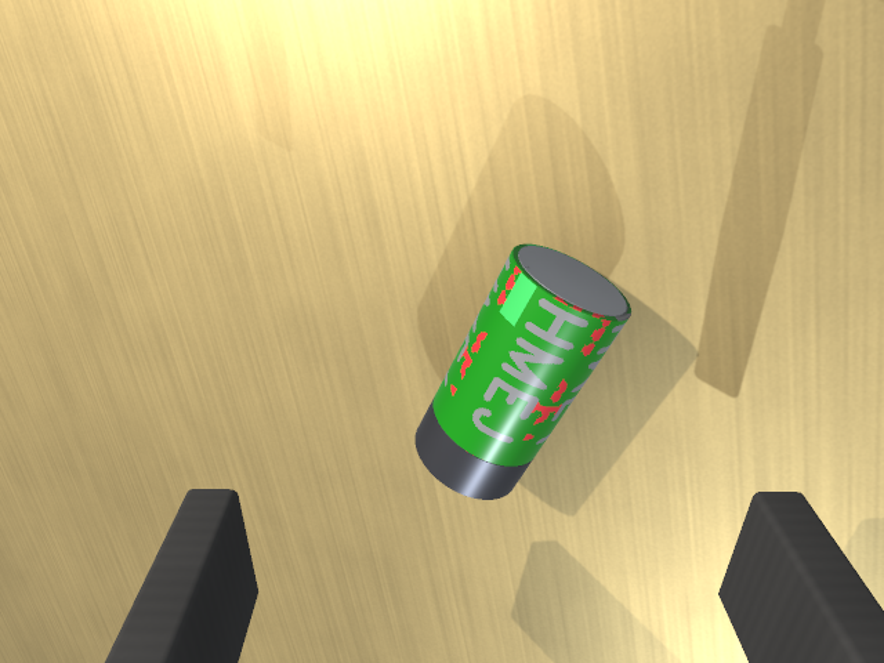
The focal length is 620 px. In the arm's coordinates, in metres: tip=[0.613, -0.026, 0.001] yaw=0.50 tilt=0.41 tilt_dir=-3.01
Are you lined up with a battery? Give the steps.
Battery: pixel (518, 370)
Where the gripper would land: (532, 460)
Error right in the picture ≈ -0.002 m
Error up in the picture ≈ 0.026 m
Picture right, in the arm's axes = (cos(yaw), sin(yaw)) = (cos(0.50), sin(0.50)) = (0.878, 0.479)
Picture up, in the arm's axes = (-sin(yaw), cos(yaw)) = (-0.479, 0.878)
Move = error right × picture right + error up × picture up = -0.002 × (0.878, 0.479) + 0.026 × (-0.479, 0.878) = (-0.014, 0.022) m
Target = tip + move = (0.613, -0.026) + (-0.014, 0.022) = (0.599, -0.004) m
Length of the move = √((-0.014)² + 0.022²) = 0.026 m
Lined up (within 0.02 m)? 0.026 ≥ 0.02, so no
